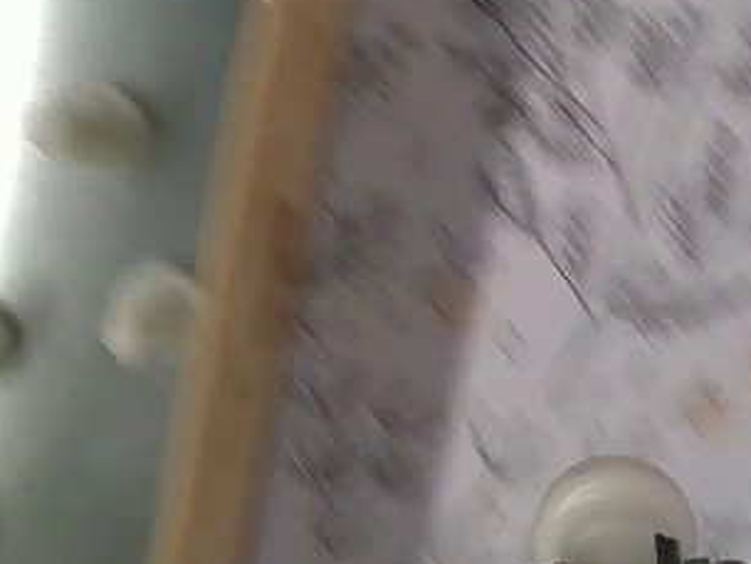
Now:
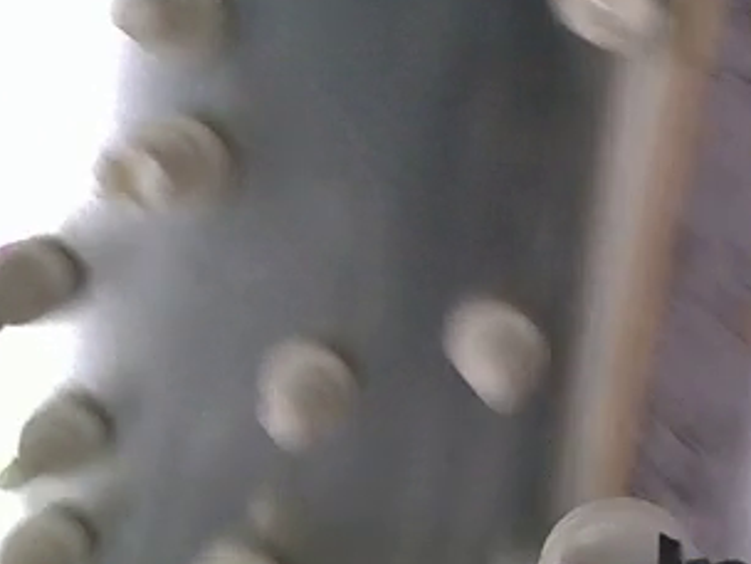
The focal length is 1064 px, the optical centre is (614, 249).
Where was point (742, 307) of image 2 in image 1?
[446, 286]
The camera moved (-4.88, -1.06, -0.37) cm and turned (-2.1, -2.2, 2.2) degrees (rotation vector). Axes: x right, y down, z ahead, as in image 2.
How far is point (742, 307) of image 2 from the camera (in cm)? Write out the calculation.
In image 1: (446, 286)
Lens distortion: small
Corrected for the turn = (446, 286) rotated by (2.1, 2.2, -2.2) degrees = (489, 253)
Shift in x = 489 - 742 = -253 px
Pixels from centre = 489 - 614 = -125 px
Depth = (focal length * move right - pixels from centre * move ahead) / shift = (1064 * (-4.88) - (-125) * (-0.37)) / (-253) = (-5192.32 - 46.25) / (-253) = -5238.57 / (-253) = 20.7 cm
